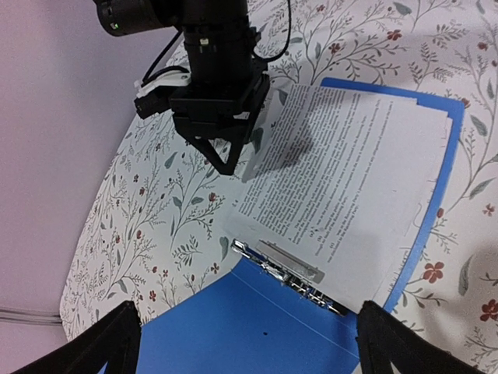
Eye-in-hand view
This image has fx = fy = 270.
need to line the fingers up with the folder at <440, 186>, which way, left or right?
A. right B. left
A
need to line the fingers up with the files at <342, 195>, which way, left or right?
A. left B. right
B
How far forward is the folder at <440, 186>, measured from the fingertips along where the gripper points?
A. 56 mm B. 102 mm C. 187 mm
B
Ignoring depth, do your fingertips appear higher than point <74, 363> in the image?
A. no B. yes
B
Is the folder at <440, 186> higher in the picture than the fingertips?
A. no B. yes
B
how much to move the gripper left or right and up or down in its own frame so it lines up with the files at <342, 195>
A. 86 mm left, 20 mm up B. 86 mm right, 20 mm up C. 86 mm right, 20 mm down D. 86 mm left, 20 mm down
C
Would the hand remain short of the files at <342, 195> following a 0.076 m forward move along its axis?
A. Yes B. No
A
